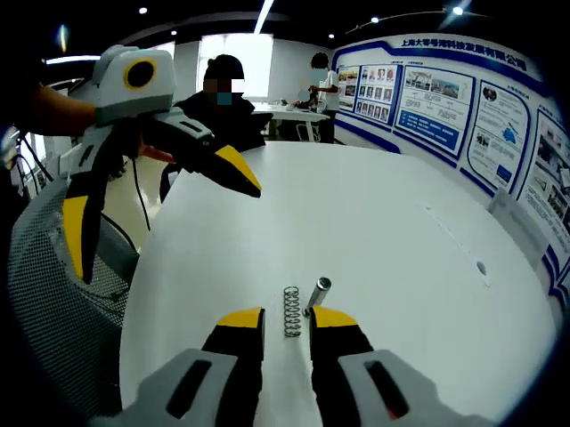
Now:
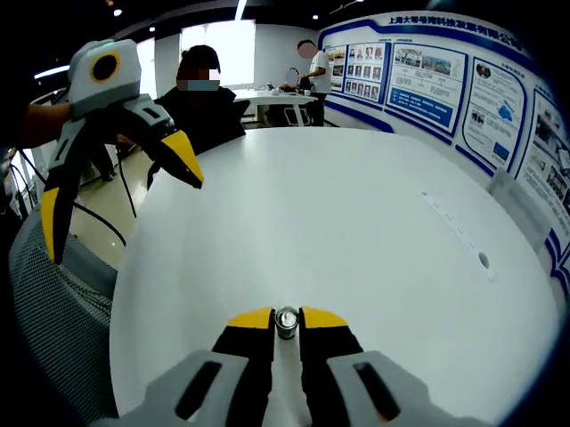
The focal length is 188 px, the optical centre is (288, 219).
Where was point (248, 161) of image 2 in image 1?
[269, 170]
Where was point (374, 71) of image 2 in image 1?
[385, 93]
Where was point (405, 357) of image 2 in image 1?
[414, 342]
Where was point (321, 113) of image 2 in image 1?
[332, 131]
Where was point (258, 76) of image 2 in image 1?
[272, 91]
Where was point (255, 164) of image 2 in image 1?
[276, 172]
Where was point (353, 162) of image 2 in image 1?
[364, 178]
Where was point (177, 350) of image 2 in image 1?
[203, 330]
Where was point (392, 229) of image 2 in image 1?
[399, 236]
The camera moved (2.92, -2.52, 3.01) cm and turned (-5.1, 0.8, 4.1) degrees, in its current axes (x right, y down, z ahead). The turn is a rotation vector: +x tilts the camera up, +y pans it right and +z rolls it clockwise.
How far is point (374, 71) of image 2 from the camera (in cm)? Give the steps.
Same point in image 1: (385, 93)
Lens distortion: too large to triangulate
Estimated depth ≈ 200.6 cm
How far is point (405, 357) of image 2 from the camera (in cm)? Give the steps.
Same point in image 1: (414, 342)
Lens distortion: too large to triangulate
Estimated depth ≈ 12.4 cm
